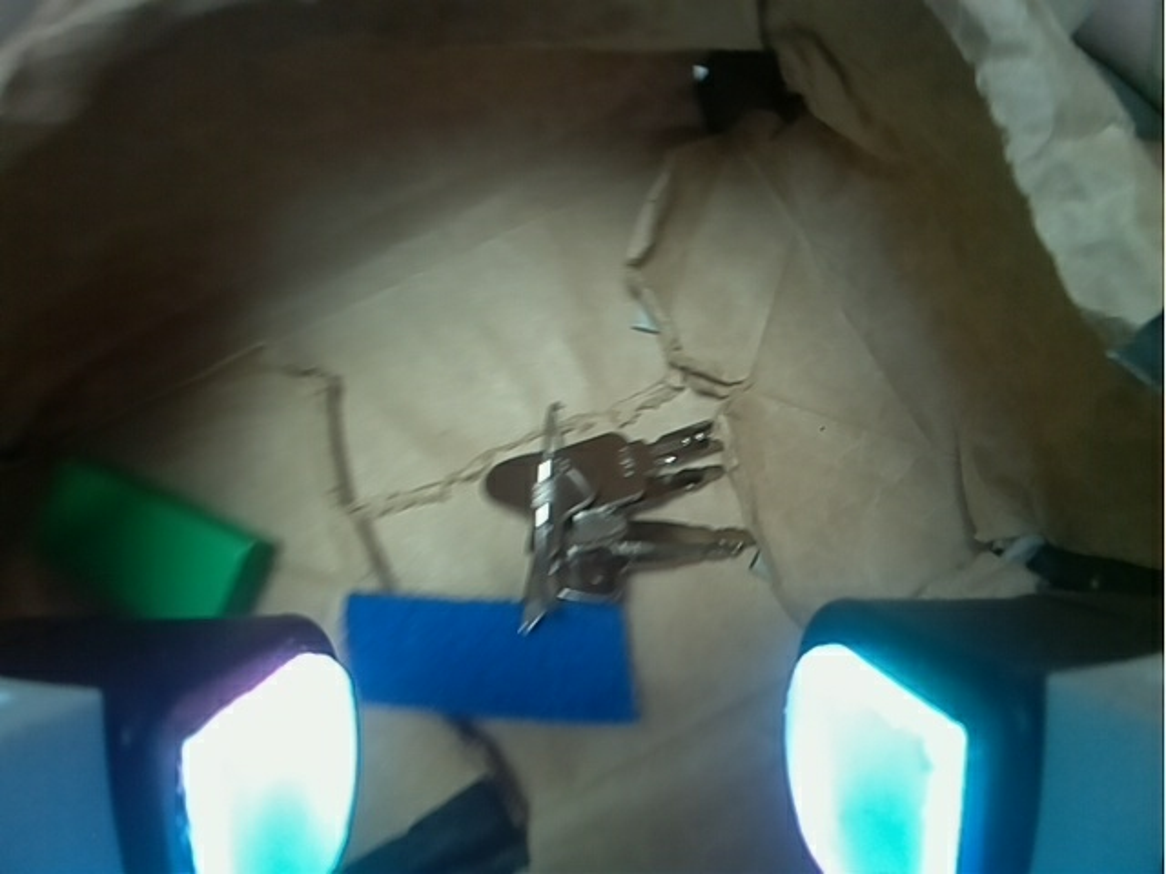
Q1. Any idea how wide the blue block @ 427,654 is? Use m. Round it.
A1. Maybe 0.03 m.

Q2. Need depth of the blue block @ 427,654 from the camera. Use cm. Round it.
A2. It's roughly 14 cm from the lens.

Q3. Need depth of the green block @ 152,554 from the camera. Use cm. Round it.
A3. Roughly 15 cm.

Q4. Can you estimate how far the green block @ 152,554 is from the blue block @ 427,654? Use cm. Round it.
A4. Close to 8 cm.

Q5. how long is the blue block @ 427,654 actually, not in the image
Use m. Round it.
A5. Roughly 0.07 m.

